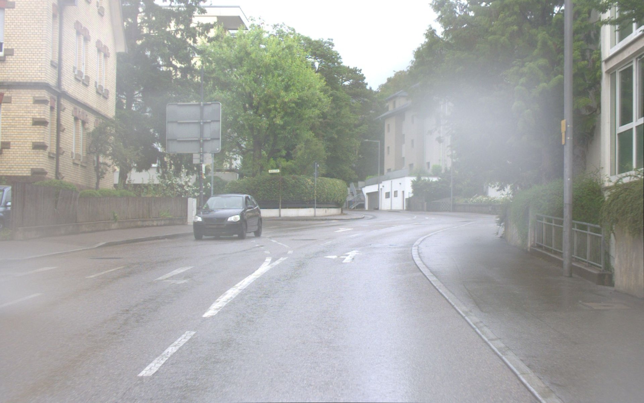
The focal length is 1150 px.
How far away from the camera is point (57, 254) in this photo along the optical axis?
26.8 m

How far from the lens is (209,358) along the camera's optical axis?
10.5 metres

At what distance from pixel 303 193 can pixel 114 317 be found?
2087 inches

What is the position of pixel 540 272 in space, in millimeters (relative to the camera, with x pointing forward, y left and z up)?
(20852, -4005, -1346)

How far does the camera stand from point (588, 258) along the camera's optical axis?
65.7 feet

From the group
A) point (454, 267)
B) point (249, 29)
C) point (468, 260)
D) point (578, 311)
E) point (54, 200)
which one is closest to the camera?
point (578, 311)

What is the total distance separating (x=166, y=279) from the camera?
768 inches

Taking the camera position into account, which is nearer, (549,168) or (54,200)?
(549,168)

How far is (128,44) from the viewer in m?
48.6

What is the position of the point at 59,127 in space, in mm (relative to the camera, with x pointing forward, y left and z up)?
(38130, 8653, 2314)

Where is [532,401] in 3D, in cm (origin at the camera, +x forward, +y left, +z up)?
(846, -156, -149)

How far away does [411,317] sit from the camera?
1393cm

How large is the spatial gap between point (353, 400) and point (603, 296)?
8.84 m

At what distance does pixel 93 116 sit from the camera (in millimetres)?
42405

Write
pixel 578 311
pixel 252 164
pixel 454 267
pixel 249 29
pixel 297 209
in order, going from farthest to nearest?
pixel 249 29 > pixel 252 164 > pixel 297 209 > pixel 454 267 > pixel 578 311

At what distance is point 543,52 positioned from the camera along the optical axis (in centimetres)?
2662

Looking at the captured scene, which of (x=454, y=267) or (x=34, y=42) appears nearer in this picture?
(x=454, y=267)

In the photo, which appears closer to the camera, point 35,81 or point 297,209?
point 35,81

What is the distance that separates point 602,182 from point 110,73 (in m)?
25.4

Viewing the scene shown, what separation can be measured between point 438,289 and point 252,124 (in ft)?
166

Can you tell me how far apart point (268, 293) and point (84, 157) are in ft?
85.5

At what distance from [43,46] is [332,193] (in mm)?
35096

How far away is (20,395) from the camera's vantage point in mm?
8625
